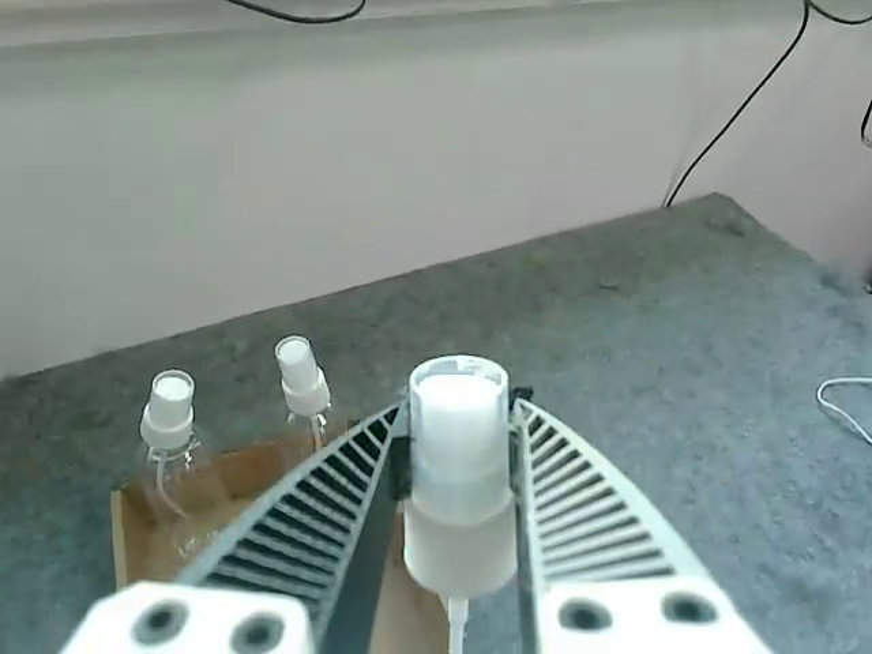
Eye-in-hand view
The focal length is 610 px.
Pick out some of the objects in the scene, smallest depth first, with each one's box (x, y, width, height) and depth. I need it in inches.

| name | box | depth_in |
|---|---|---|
| clear spray bottle | [275, 335, 74, 134] | 13.1 |
| clear spray bottle | [139, 371, 90, 188] | 13.5 |
| cardboard box | [110, 444, 338, 210] | 13.6 |

